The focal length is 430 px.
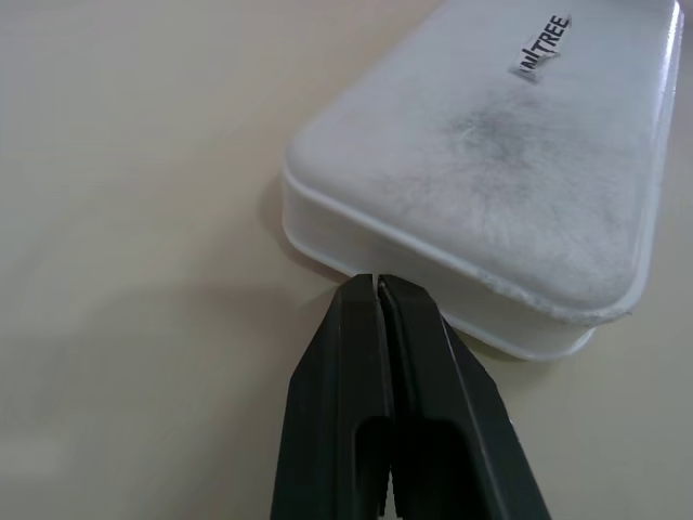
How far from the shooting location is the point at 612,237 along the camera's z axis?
86mm

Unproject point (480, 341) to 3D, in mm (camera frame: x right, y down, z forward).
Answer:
(35, 21, 112)

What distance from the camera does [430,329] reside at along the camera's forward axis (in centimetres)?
6.8

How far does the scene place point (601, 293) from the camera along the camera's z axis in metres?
0.078

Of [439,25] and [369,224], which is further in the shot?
[439,25]

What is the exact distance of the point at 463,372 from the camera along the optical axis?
0.065 metres

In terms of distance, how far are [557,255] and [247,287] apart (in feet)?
0.234

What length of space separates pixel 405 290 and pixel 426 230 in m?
0.013

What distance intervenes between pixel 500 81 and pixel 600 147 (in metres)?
0.031

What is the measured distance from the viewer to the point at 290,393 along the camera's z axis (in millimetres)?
65

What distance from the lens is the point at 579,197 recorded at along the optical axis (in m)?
0.092

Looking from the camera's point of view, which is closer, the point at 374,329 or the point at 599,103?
the point at 374,329

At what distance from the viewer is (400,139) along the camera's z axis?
0.098 metres

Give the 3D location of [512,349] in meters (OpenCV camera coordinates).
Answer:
(0.040, 0.021, 0.102)

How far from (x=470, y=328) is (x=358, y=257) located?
0.104 feet

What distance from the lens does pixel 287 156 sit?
0.098 meters

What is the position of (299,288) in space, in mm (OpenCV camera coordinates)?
(-12, 7, 110)

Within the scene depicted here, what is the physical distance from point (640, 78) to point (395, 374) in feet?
0.411

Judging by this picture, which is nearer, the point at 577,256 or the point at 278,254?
the point at 577,256

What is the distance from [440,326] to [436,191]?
0.105 ft

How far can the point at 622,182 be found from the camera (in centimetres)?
9.8
